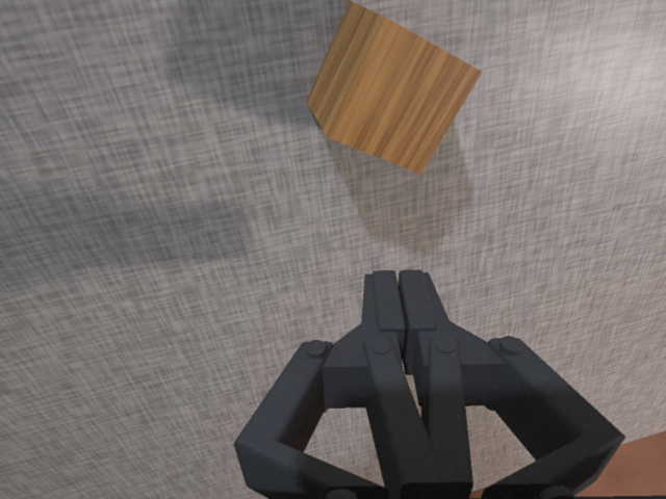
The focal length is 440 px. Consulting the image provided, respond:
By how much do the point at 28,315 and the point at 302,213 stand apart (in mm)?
98

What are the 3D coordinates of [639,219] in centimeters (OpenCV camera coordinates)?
(13.3, -1.3, 19.2)

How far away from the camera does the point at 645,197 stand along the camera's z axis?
184mm

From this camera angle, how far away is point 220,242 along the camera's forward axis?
15.0 cm

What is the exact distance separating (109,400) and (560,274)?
202 millimetres

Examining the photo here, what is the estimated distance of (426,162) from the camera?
0.384 feet

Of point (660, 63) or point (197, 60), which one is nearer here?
point (197, 60)

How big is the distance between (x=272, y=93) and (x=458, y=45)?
2.23 inches

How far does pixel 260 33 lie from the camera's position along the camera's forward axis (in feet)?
0.381

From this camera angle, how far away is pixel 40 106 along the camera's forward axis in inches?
4.49

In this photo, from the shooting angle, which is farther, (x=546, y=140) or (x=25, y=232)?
(x=546, y=140)

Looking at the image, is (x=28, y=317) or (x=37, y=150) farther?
(x=28, y=317)

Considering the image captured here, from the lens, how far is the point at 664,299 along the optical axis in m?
0.232

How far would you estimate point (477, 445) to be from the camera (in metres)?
0.276

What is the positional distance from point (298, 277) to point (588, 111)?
0.388ft

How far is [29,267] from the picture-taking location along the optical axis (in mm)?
139

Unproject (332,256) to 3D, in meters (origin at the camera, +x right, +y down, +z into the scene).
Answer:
(0.000, 0.003, 0.164)
